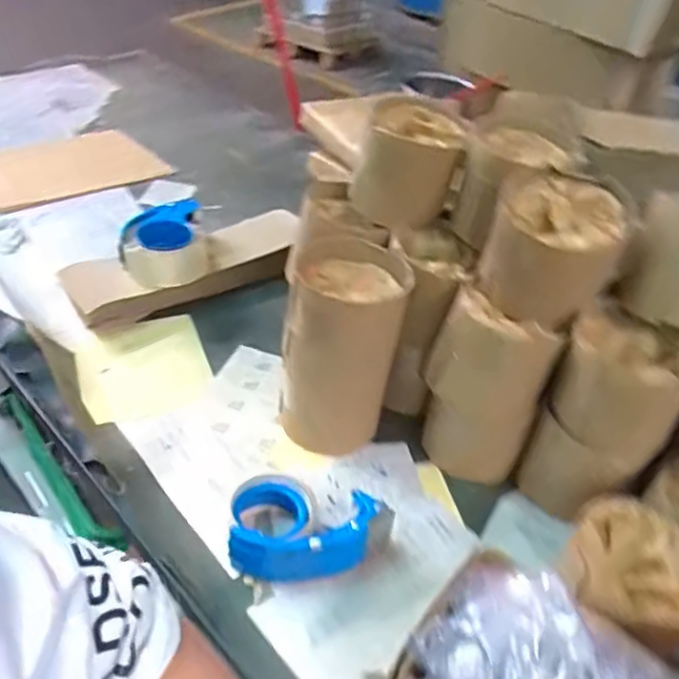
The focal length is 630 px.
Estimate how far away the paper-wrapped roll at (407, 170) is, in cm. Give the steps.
Edge pixels: (427, 100), (388, 228)
Physical span ≈ 15.7 cm
Apparent span = √((427 − 388)² + (228 − 100)²) = 134 px
Distance from the camera = focal length × physical span ÷ apparent span = 630 × 15.7 ÷ 134 = 73.8 cm
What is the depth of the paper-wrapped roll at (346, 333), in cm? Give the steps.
Edge pixels: (363, 240), (309, 451)
Physical span ≈ 24.9 cm
Apparent span = √((363 − 309)² + (451 − 240)²) = 218 px
Distance from the camera = focal length × physical span ÷ apparent span = 630 × 24.9 ÷ 218 = 72.0 cm
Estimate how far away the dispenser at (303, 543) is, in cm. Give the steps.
Edge pixels: (230, 507), (389, 536)
Physical span ≈ 15.8 cm
Apparent span = √((389 − 230)² + (536 − 507)²) = 162 px
Distance from the camera = focal length × physical span ÷ apparent span = 630 × 15.8 ÷ 162 = 61.4 cm
